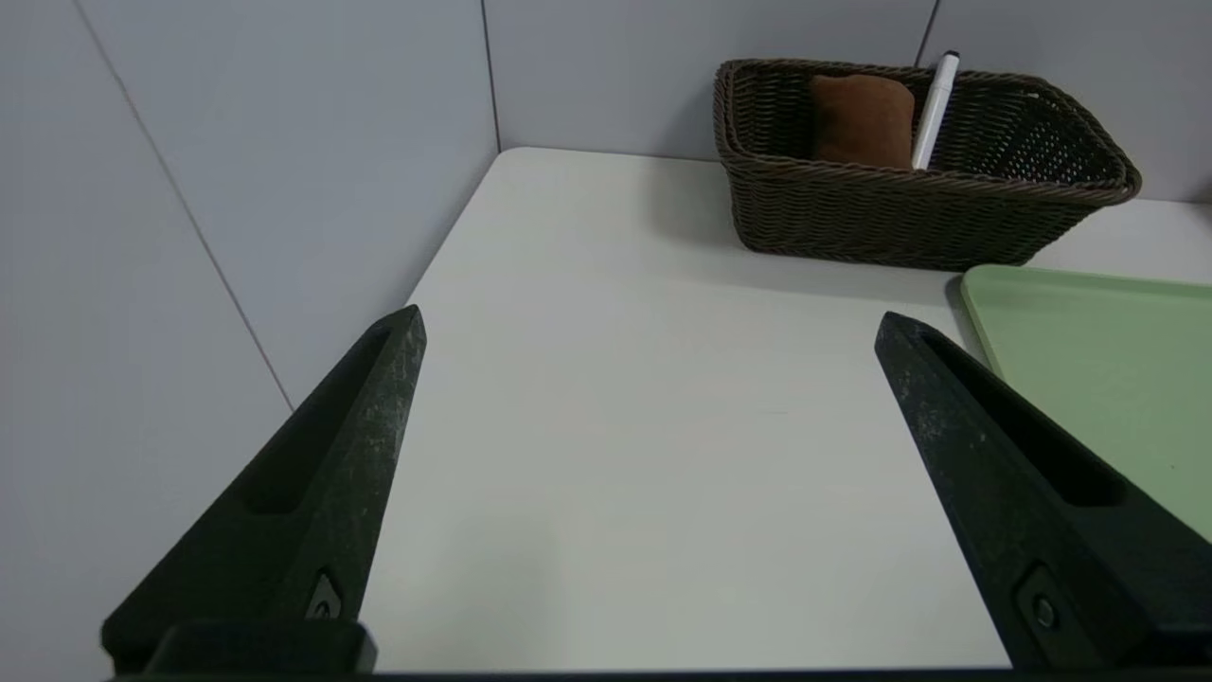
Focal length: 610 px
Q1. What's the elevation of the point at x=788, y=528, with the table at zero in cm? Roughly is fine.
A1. 0 cm

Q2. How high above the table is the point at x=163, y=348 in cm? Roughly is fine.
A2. 12 cm

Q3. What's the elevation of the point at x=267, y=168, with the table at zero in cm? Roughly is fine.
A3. 15 cm

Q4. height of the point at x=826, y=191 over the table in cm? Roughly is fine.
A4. 8 cm

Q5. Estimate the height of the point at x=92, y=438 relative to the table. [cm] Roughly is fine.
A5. 11 cm

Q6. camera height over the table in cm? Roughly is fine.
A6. 30 cm

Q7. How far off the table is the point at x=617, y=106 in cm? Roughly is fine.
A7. 5 cm

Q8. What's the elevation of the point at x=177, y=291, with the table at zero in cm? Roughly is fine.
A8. 13 cm

